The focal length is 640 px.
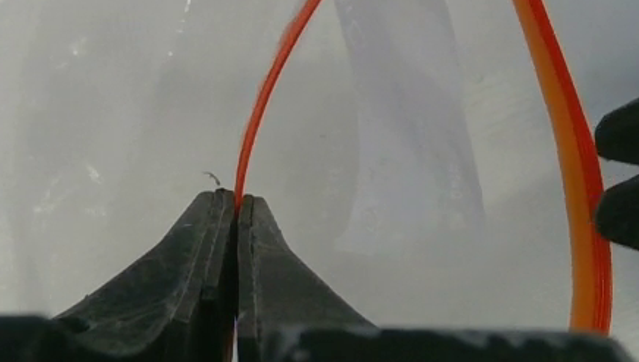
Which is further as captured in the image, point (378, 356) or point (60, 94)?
point (60, 94)

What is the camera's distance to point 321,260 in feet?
1.203

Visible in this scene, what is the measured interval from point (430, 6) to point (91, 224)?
24.6cm

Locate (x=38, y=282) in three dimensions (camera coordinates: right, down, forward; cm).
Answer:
(-15.1, 5.4, 33.2)

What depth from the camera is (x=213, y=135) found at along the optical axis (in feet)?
1.191

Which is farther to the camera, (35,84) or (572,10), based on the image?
(572,10)

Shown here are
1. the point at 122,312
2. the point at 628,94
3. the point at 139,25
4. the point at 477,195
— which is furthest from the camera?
the point at 628,94

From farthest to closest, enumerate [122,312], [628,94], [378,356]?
1. [628,94]
2. [122,312]
3. [378,356]

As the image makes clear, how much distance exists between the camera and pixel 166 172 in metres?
0.354

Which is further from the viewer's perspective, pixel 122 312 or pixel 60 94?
pixel 60 94

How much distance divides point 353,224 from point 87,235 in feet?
0.494

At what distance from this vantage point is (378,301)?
14.53 inches

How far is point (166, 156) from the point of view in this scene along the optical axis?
35.5 cm

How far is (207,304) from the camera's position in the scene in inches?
3.68

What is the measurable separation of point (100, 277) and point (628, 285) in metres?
0.308

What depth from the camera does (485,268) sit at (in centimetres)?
38.5

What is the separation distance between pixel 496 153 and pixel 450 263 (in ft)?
0.242

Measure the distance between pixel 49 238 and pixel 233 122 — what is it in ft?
0.397

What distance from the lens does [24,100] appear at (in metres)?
0.341

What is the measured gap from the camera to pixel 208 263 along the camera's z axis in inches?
4.03

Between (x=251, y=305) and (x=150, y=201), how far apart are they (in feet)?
0.916

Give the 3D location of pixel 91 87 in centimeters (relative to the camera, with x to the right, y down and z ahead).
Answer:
(-12.9, -5.3, 34.6)

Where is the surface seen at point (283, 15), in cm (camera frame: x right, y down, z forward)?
(-2.2, -10.1, 38.1)
